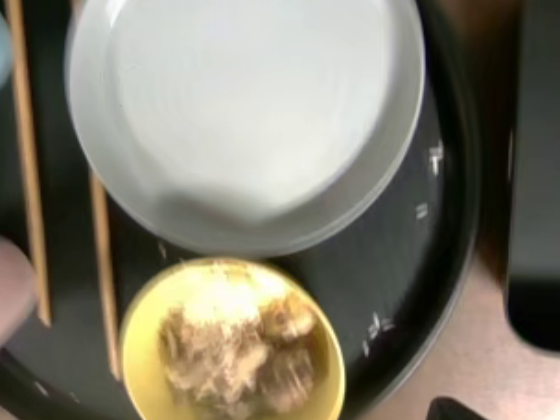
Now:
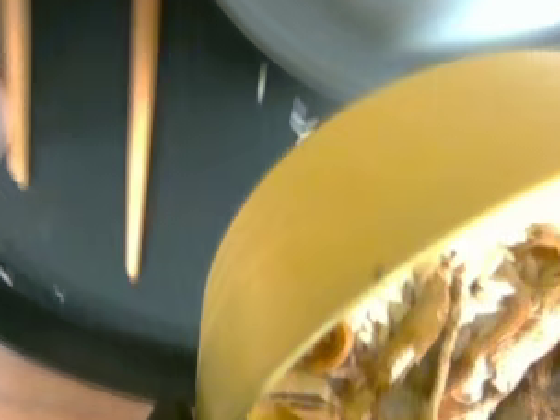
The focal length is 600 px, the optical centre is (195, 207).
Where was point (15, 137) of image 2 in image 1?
[41, 297]
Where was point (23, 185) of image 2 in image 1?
[47, 324]
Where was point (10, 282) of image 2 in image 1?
[46, 393]
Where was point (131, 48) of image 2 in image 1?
[96, 241]
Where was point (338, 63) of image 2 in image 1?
[197, 233]
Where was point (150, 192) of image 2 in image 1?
[117, 321]
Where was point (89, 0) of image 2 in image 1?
[73, 220]
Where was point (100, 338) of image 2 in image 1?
out of view
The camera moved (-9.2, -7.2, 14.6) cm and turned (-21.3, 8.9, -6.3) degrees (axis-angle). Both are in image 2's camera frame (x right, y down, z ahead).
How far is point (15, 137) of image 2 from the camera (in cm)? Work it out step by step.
Match in image 1: (41, 297)
Lens distortion: small
With the camera's turn undone = (41, 297) rotated by (21.3, -8.9, 6.3) degrees = (-65, 45)
Disparity in y = 45 - 137 = -92 px
Pixels from centre = 45 - 207 = -162 px
Depth = (focal length · move down - pixels from centre · move ahead) / disparity = (600 · (-7.2) - (-162) · 14.6) / (-92) = (-4320 - (-2365.2)) / (-92) = -1954.8 / (-92) = 21.2 cm
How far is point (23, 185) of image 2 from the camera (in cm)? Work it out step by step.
Match in image 1: (47, 324)
Lens distortion: small
With the camera's turn undone = (47, 324) rotated by (21.3, -8.9, 6.3) degrees = (-58, 75)
Disparity in y = 75 - 185 = -110 px
Pixels from centre = 75 - 207 = -132 px
Depth = (focal length · move down - pixels from centre · move ahead) / disparity = (600 · (-7.2) - (-132) · 14.6) / (-110) = (-4320 - (-1927.2)) / (-110) = -2392.8 / (-110) = 21.8 cm
